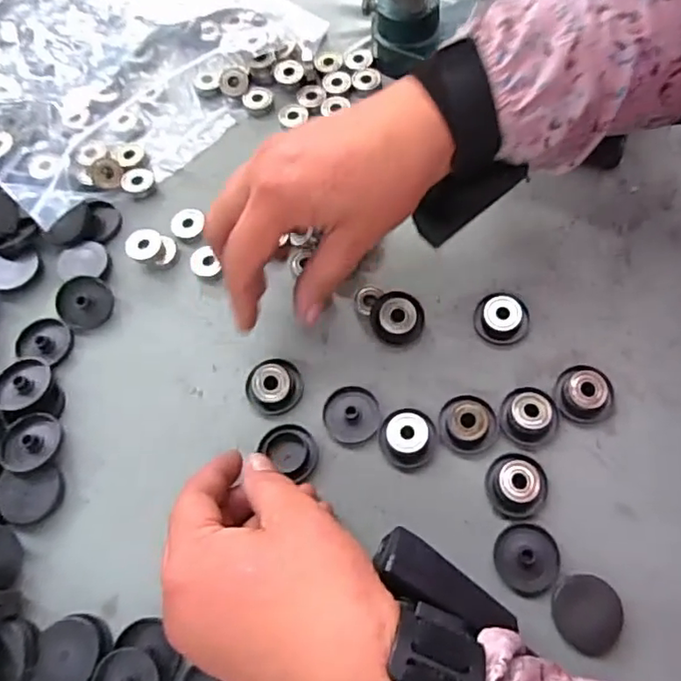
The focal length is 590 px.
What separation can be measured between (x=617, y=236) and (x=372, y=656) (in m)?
0.29

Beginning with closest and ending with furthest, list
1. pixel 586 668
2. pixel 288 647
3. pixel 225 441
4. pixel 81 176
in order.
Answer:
pixel 288 647 < pixel 586 668 < pixel 225 441 < pixel 81 176

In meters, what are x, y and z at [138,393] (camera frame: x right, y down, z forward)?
(-0.117, 0.031, 0.365)

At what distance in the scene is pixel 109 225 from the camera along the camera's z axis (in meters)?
0.41

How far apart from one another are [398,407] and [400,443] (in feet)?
0.08

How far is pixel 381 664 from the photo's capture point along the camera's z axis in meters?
0.21

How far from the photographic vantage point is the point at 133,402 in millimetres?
362

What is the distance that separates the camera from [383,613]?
0.23 m

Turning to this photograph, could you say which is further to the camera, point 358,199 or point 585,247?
point 585,247

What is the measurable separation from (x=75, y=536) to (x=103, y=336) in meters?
0.12

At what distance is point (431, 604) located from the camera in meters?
0.26

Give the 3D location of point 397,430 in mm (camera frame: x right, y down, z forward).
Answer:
(33, 49, 325)

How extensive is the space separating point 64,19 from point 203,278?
226 millimetres

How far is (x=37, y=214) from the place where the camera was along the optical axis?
40.7cm

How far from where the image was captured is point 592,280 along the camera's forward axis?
0.36 m

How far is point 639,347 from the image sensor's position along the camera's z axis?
0.34 m

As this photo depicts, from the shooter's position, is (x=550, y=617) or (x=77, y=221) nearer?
(x=550, y=617)

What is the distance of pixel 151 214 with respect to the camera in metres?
0.41

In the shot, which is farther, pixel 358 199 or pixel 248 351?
pixel 248 351

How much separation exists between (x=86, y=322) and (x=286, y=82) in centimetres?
22.0

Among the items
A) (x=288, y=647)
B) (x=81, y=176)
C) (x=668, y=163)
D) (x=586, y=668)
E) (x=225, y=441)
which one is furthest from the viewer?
(x=81, y=176)

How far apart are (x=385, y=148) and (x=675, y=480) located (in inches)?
9.18

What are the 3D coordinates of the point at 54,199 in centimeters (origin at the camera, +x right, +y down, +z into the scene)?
(-18.3, -9.2, 40.6)
